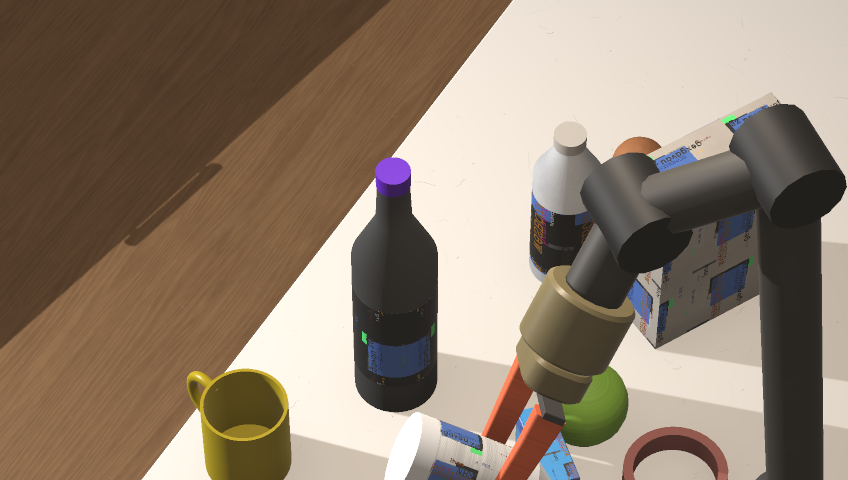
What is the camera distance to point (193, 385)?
2883 mm

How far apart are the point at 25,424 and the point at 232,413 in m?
1.128

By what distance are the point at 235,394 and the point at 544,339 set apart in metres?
0.576

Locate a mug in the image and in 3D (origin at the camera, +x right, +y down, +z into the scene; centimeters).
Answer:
(243, 424), at (-16.4, 16.8, 291.4)

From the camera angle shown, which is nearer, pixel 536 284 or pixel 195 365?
pixel 536 284

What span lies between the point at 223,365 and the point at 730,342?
46.65 inches

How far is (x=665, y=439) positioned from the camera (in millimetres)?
2888

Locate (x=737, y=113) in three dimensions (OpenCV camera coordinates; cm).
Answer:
(28.1, -11.3, 287.5)

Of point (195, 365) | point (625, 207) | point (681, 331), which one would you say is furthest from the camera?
point (195, 365)

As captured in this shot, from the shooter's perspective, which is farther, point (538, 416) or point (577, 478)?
point (577, 478)

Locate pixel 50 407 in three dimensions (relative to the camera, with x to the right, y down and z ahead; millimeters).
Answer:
(-464, 208, 3991)

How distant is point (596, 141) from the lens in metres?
3.126

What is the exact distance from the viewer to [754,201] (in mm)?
2285

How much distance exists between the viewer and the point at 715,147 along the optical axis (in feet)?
9.353

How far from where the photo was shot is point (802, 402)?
2.496 metres

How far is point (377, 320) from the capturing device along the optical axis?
9.260ft

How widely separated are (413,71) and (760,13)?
45.60 inches

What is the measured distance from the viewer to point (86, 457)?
3.945m
